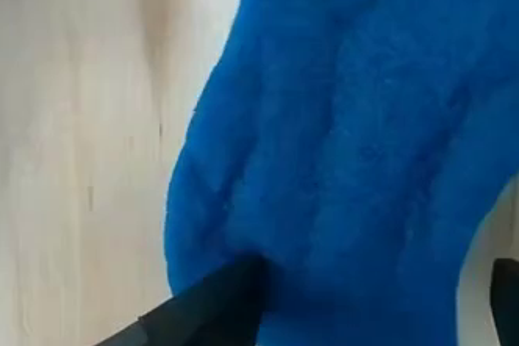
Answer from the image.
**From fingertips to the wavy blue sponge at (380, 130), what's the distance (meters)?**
0.035 m

